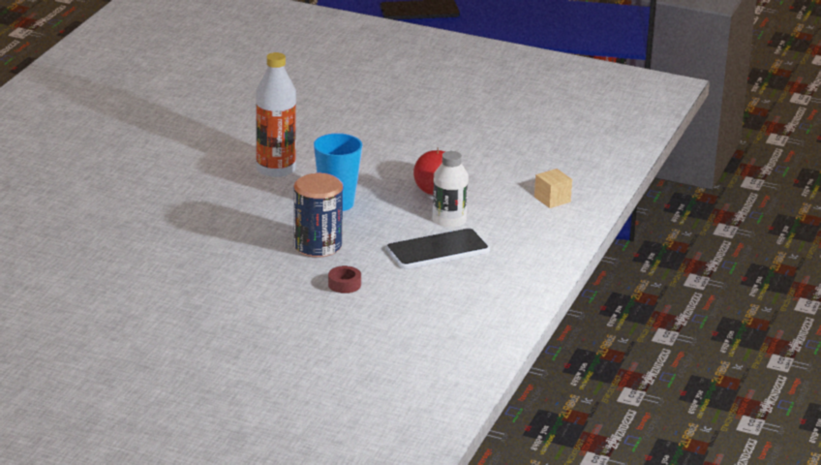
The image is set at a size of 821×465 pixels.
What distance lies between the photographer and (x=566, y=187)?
363.8 cm

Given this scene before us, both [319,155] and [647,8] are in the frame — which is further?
[647,8]

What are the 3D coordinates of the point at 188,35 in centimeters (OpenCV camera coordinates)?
(-40.3, -35.7, 415.9)

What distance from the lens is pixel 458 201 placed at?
3.558m

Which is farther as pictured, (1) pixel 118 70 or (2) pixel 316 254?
(1) pixel 118 70

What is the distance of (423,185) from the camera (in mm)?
3636

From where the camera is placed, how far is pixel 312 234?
3.461 metres

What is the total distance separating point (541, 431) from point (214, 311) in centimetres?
106.8

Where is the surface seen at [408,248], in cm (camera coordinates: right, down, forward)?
(-0.4, 2.4, 350.0)

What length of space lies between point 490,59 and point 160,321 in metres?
1.038

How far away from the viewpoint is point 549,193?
3.627 m

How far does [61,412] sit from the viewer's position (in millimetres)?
3106

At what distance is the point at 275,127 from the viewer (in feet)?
12.001

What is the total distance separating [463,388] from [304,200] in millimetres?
434

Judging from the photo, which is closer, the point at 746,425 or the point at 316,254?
the point at 316,254

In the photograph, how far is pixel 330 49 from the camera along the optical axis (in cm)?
412.4

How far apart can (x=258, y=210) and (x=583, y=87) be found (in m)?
0.716
